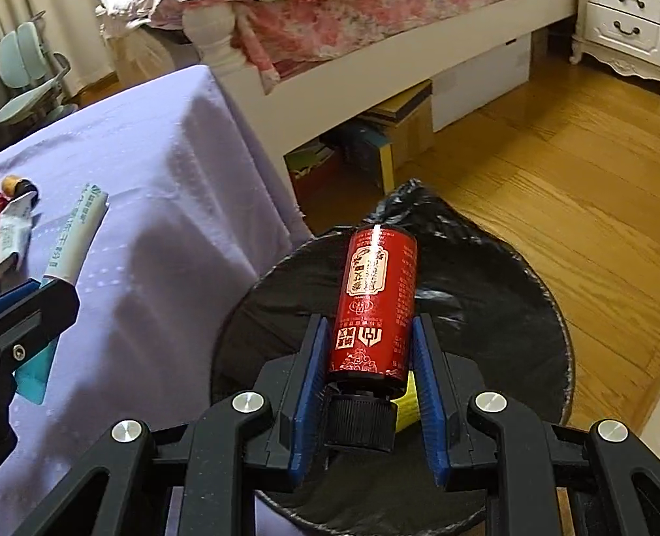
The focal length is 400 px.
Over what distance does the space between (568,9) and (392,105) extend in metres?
1.14

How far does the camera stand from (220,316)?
32.1 centimetres

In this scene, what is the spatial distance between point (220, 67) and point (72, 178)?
0.43m

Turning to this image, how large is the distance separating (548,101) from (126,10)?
1.49m

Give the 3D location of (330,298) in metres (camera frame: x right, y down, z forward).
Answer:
(0.000, 0.028, 0.371)

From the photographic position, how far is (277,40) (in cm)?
66.3

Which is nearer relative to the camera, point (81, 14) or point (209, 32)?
point (209, 32)

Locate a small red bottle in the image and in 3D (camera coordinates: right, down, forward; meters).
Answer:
(375, 293), at (0.013, 0.007, 0.116)

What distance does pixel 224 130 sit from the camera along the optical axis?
376 millimetres

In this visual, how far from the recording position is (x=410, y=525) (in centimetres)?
20.1

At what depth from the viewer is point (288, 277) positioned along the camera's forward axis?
360 mm

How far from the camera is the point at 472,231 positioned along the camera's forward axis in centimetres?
32.4

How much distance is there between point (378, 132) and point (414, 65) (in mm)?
210

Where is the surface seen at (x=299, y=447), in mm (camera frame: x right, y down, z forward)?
(-7, 36, 74)

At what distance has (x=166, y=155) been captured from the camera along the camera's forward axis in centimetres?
26.9

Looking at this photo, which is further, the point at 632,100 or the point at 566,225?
the point at 632,100

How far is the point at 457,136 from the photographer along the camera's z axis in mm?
1191

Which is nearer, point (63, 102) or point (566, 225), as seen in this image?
point (566, 225)

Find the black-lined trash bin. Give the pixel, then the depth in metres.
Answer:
(508, 303), 0.303 metres
